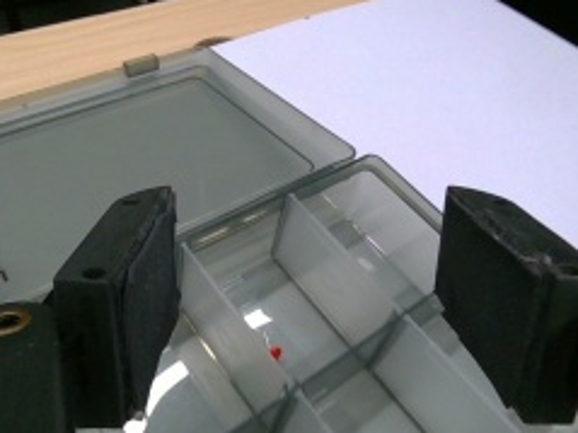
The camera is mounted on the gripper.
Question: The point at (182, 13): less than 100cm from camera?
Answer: Yep.

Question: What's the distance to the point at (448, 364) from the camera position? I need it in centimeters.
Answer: 16.9cm.

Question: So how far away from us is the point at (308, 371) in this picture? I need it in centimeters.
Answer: 20.3cm, roughly.

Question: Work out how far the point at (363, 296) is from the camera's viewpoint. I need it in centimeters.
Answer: 19.1cm or so.

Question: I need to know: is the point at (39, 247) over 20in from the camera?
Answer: Nope.

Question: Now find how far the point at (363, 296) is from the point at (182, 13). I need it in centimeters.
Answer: About 29.0cm apart.

